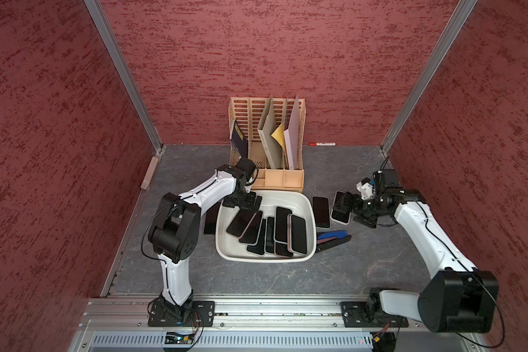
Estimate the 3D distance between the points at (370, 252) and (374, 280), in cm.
10.1
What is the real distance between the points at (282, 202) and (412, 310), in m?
0.564
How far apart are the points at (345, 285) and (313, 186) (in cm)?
42.1
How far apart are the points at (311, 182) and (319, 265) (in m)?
0.378
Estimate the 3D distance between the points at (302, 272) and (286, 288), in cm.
7.8
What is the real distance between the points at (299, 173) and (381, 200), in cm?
43.0
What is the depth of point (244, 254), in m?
0.879
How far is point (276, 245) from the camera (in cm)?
87.0
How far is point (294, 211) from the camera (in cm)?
99.0
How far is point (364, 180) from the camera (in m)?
0.801
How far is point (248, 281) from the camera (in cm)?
82.3
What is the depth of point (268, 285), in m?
0.815
